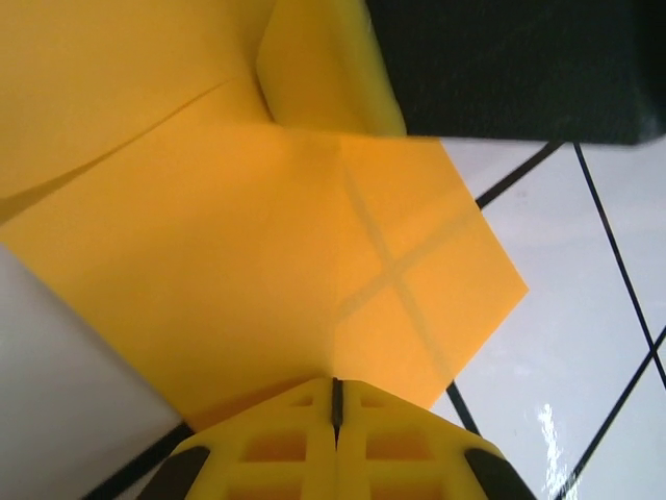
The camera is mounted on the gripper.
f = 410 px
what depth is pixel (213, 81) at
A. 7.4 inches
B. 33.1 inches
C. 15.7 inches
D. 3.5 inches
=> D.
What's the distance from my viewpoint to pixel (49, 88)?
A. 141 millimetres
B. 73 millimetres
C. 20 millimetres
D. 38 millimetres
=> B.
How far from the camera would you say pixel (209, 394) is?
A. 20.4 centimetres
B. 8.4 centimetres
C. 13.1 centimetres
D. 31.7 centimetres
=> B.
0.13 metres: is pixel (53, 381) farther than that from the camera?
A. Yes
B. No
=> B.
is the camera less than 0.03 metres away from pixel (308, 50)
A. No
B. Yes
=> A.
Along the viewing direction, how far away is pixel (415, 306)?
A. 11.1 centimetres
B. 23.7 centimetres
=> A.
